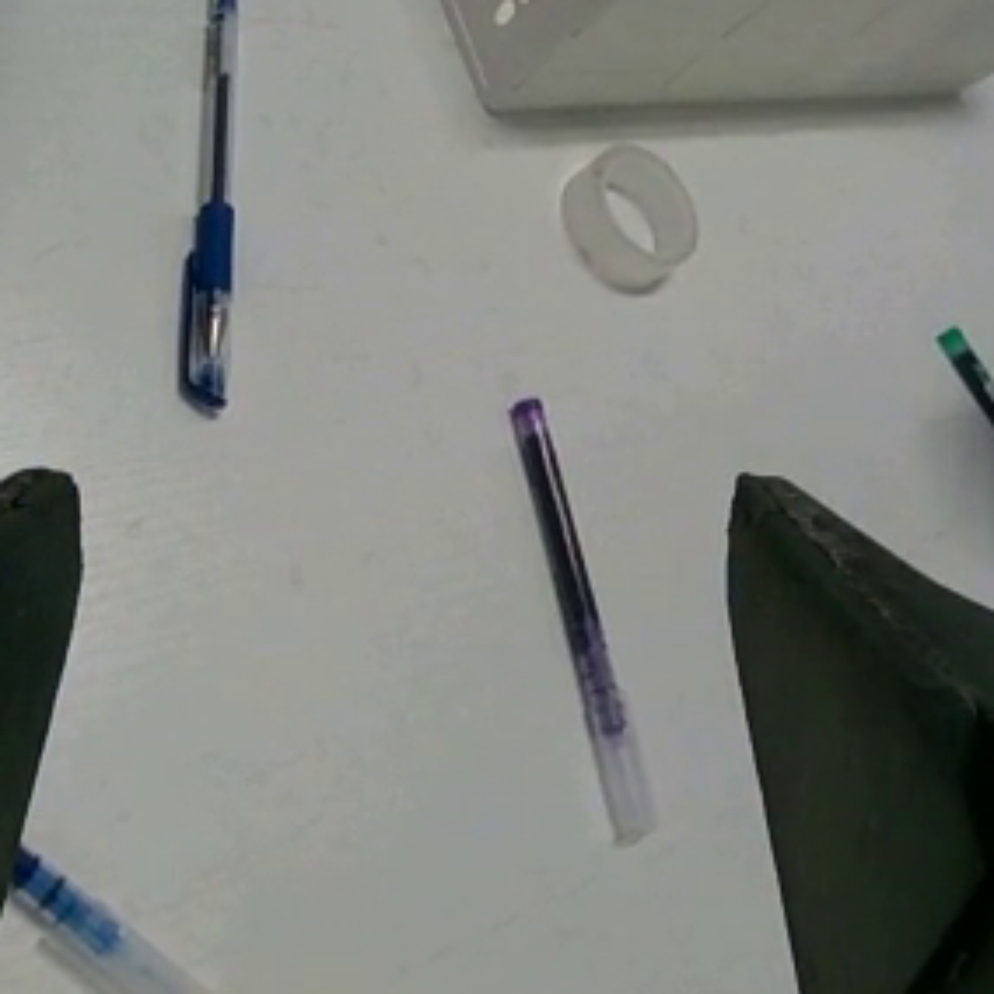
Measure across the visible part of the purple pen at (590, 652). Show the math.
True size ≈ 14.3 cm
Edges: (527, 399), (637, 837)
Size in the image = √((637 - 527)² + (837 - 399)²) = 452 px
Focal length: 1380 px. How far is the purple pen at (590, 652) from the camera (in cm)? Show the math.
Depth = focal length · true size / size in the image = 1380 · 14.3 / 452 = 43.7 cm
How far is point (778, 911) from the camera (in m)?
0.445
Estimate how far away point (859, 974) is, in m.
0.100
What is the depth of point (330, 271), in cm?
44.5
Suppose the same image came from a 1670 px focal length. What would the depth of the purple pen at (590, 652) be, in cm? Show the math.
Depth = focal length · true size / size in the image = 1670 · 14.3 / 452 = 52.8 cm
